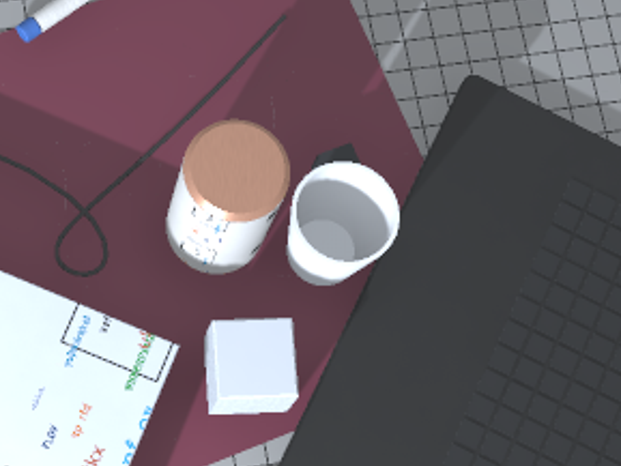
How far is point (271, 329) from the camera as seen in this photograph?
1071 mm

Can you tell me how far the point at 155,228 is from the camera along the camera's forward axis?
1132mm

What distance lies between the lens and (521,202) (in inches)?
46.14

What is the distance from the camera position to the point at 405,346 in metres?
1.126

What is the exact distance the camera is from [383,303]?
1.133 m

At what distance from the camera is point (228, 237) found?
3.439 ft

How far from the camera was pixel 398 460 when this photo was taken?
3.616 feet

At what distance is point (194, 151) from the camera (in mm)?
1023

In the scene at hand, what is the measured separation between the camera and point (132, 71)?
3.817 feet
